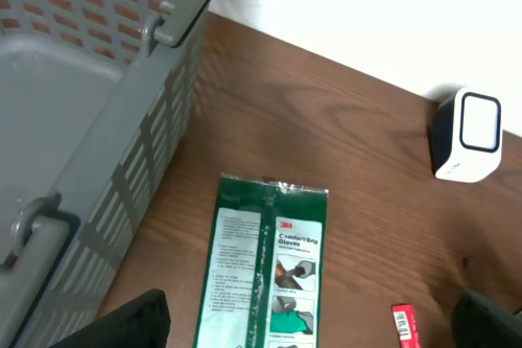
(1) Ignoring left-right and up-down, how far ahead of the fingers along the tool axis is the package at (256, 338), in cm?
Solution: Close to 19.4cm.
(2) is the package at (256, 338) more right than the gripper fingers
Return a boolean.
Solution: False
